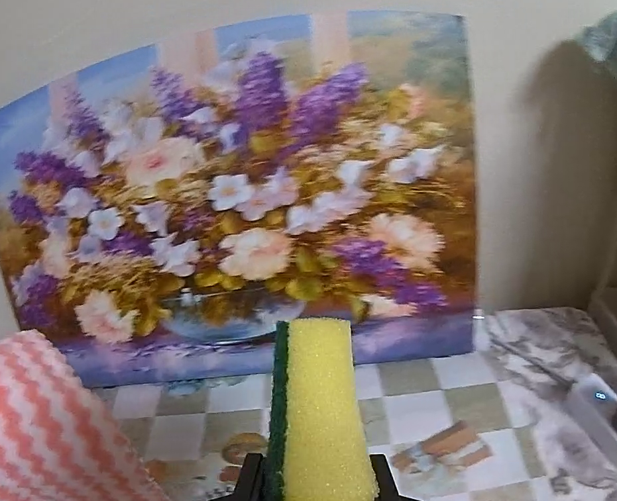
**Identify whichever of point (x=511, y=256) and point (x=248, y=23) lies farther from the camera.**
point (x=511, y=256)

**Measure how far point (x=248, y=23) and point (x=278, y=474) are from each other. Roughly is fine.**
about 16 in

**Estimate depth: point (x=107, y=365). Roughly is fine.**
about 18 in

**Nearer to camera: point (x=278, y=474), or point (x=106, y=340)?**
point (x=278, y=474)

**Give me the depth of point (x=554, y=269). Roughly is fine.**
about 20 in

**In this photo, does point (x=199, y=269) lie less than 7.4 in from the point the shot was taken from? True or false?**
false

